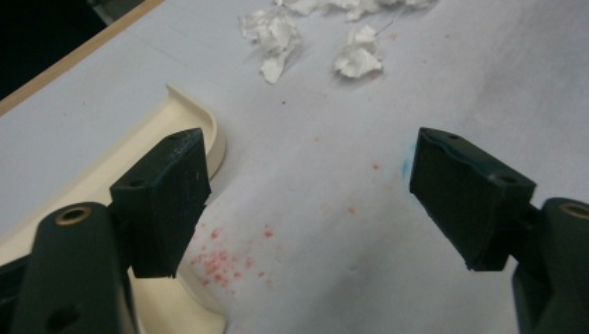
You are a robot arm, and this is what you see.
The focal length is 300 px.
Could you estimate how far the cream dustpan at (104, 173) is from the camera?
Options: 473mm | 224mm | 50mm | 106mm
224mm

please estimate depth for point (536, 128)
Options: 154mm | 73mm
154mm

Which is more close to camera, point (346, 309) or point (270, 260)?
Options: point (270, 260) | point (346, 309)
point (346, 309)

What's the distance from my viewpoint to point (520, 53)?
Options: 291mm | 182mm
182mm

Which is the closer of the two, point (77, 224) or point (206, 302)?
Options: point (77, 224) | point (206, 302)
point (77, 224)

